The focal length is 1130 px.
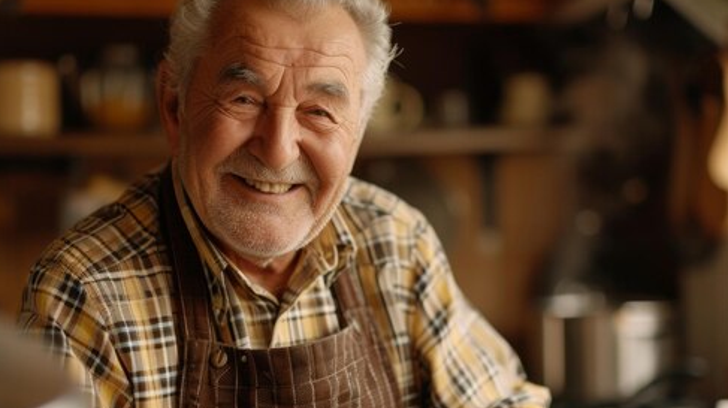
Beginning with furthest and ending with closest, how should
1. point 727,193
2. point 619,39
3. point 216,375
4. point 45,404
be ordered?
point 619,39
point 727,193
point 216,375
point 45,404

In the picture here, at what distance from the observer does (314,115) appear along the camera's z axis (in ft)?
4.82

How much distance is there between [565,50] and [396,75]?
584 millimetres

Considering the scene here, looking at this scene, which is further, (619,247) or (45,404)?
(619,247)

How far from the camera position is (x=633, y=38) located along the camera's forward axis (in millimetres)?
3575

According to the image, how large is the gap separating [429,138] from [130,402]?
2.32 metres

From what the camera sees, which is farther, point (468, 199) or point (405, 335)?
point (468, 199)

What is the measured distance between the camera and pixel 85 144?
3.32 metres

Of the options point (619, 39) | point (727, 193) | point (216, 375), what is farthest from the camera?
point (619, 39)

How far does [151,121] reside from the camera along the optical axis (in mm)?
3493

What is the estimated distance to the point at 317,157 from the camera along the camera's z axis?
4.79ft

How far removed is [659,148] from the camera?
3637mm

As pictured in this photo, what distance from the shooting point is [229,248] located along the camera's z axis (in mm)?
1498

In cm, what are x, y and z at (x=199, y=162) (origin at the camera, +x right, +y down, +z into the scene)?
(-21, -5, 145)

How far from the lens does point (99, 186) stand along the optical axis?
3436mm

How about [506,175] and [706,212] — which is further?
[506,175]

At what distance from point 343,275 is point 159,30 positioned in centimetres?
221

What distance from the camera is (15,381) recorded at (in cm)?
55

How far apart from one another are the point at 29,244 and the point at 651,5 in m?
2.04

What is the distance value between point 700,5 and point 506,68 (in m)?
0.93

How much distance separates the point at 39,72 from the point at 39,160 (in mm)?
341

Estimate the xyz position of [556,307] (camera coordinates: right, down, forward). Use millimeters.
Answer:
(621, 332, 3620)

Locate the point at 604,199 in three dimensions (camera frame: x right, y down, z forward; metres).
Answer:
(0.81, -0.02, 3.79)
